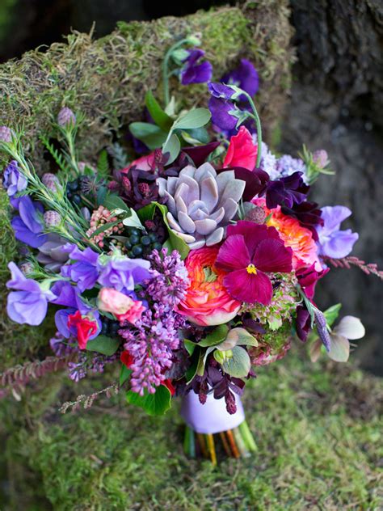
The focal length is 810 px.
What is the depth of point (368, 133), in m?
0.969
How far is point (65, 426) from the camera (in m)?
0.857
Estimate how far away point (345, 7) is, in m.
0.814
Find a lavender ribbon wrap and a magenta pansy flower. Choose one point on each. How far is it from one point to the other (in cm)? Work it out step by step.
Lavender ribbon wrap: pixel (210, 414), depth ≈ 77.0 cm
Magenta pansy flower: pixel (252, 261), depth ≈ 63.9 cm
Difference across the image ≈ 15.0 cm
Depth difference = 77.0 − 63.9 = 13.1 cm
Straight-line distance = √(difference across the image² + depth difference²) = √(15.0² + 13.1²) = 19.9 cm
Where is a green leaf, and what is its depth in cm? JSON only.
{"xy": [172, 235], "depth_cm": 64.3}
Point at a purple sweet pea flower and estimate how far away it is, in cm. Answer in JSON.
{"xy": [27, 298], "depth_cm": 61.1}
